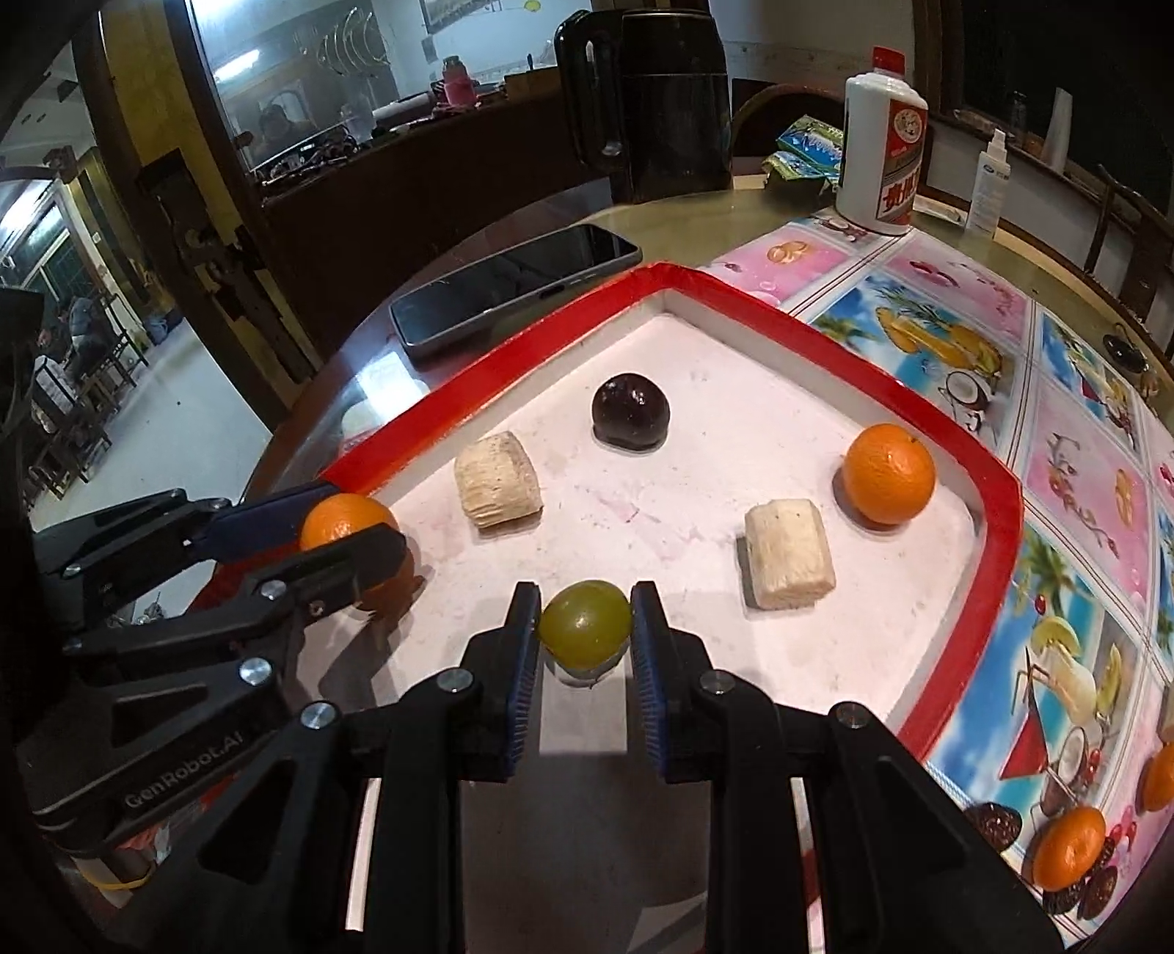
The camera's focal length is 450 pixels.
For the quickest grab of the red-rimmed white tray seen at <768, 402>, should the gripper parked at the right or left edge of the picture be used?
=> right
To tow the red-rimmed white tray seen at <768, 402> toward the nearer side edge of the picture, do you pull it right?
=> yes
